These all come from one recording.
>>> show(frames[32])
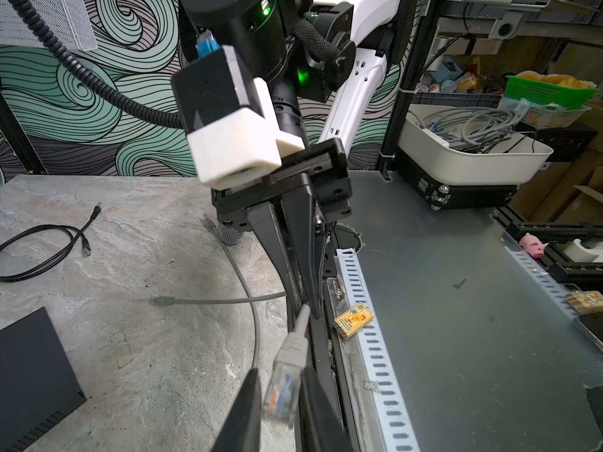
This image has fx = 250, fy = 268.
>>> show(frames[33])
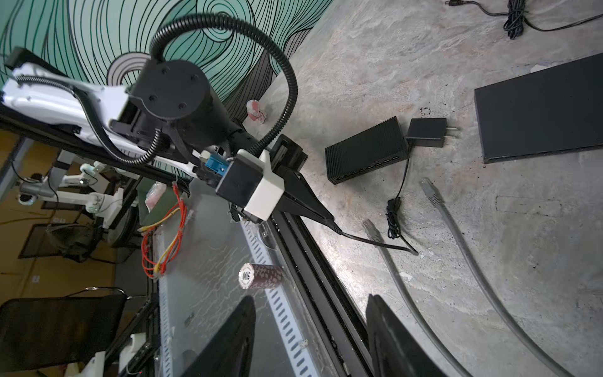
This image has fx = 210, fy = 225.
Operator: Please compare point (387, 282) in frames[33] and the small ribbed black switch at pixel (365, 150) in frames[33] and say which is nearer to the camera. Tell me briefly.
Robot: Point (387, 282) in frames[33] is closer to the camera.
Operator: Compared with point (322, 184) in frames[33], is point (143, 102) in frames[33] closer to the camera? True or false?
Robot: true
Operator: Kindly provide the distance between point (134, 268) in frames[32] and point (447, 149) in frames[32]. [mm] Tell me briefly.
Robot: 671 mm or so.
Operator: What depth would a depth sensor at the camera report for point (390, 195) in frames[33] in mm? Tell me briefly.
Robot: Estimated at 344 mm.
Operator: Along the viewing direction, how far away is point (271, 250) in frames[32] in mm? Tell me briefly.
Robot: Roughly 168 mm from the viewpoint.
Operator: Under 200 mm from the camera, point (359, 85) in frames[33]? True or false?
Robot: false
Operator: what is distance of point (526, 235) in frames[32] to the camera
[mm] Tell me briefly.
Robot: 595 mm from the camera.
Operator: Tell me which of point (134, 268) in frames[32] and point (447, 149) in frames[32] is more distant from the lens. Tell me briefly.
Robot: Point (447, 149) in frames[32] is the farther one.
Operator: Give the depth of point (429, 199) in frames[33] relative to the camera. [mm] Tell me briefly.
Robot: 303 mm.
